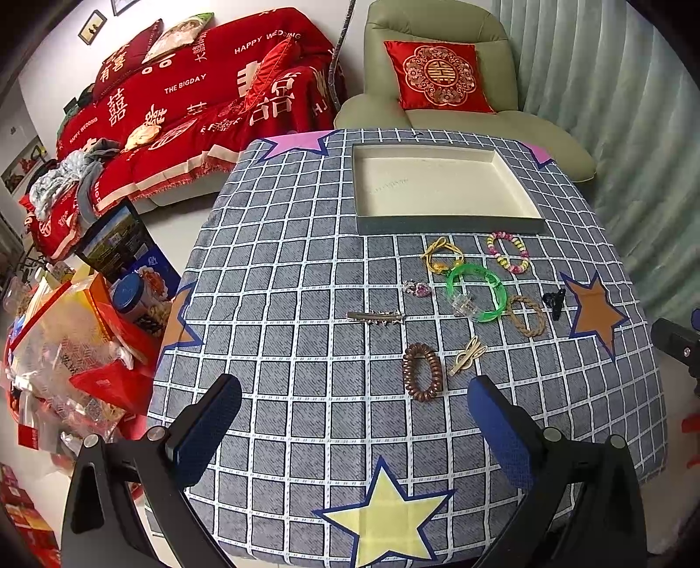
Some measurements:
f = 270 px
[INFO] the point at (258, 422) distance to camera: 24.2 cm
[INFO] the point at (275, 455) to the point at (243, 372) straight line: 9.7 cm
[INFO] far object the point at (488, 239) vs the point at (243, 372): the point at (488, 239)
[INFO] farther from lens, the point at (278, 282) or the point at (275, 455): the point at (278, 282)
